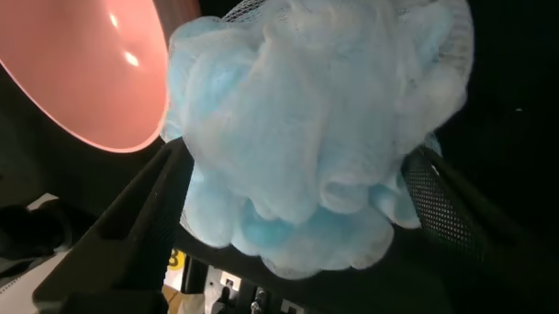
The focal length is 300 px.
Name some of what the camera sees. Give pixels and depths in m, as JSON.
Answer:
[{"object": "pouf", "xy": [314, 131], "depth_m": 0.108}]

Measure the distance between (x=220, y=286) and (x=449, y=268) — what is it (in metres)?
0.45

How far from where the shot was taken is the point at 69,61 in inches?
8.26

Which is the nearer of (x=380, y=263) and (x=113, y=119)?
(x=113, y=119)

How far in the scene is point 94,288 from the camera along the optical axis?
0.07m

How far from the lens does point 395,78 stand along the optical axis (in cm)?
10.8

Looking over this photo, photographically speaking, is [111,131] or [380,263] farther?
[380,263]

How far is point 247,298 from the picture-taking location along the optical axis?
45.2 cm

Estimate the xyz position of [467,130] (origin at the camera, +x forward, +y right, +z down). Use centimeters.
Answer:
(16.9, 10.6, -1.5)

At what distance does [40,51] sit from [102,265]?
0.20m

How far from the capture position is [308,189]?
11.7 centimetres

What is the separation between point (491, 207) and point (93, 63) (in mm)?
254

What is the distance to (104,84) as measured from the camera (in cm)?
22.3

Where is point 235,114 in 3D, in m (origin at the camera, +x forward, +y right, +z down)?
(0.108, -0.016, -0.015)

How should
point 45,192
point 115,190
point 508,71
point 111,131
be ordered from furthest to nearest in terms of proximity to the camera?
point 45,192
point 115,190
point 111,131
point 508,71

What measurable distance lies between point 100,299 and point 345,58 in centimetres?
9.8

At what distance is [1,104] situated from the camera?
37.1 centimetres

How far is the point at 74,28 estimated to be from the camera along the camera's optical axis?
8.21 inches
